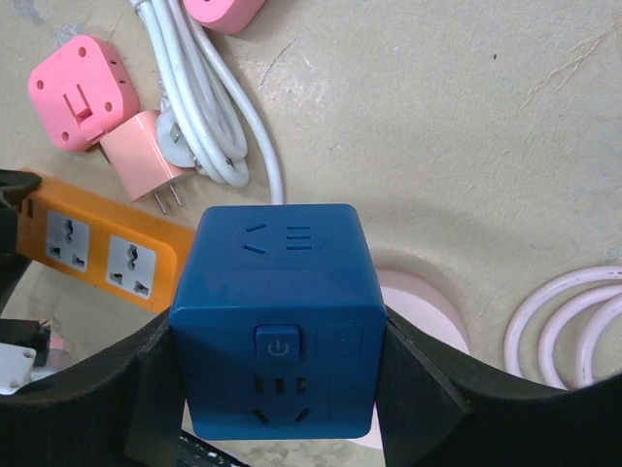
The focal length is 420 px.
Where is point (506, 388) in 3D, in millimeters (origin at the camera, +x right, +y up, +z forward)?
(32, -25, 70)

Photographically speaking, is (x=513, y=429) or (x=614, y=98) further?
(x=614, y=98)

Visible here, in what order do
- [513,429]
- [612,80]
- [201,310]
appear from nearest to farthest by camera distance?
[513,429] < [201,310] < [612,80]

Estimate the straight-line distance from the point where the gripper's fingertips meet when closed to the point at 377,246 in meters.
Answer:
0.113

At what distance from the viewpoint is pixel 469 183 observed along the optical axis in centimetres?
22.8

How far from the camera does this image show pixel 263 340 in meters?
0.111

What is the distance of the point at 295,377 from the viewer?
11.9cm

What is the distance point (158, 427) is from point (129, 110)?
21.1 centimetres

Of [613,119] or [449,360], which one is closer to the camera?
[449,360]

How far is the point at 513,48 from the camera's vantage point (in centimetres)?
20.9

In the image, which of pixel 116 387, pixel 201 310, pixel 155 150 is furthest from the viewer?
pixel 155 150

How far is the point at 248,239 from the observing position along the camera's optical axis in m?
0.136

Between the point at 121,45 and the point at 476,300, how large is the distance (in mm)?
262

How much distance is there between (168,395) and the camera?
4.22 inches

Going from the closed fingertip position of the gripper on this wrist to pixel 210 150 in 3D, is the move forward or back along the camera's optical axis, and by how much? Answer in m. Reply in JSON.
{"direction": "forward", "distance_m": 0.076}

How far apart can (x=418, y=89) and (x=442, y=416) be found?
7.25 inches

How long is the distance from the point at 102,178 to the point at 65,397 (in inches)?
10.04

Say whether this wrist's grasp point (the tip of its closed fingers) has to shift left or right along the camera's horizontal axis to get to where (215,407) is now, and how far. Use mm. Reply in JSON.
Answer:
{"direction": "left", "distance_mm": 18}

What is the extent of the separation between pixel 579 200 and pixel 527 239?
3.0 centimetres

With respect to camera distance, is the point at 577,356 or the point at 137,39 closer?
the point at 577,356

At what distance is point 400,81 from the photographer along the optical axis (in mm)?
225

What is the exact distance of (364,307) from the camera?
0.363ft

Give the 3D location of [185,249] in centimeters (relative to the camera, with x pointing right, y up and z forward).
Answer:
(-7.5, -1.0, 24.7)

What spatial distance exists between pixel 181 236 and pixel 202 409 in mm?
148

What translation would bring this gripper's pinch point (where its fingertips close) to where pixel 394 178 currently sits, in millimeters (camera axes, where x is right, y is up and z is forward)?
(56, 58, 89)

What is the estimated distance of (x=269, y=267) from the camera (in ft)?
0.404

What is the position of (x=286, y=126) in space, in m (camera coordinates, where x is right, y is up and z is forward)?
(-0.015, 0.061, 0.244)
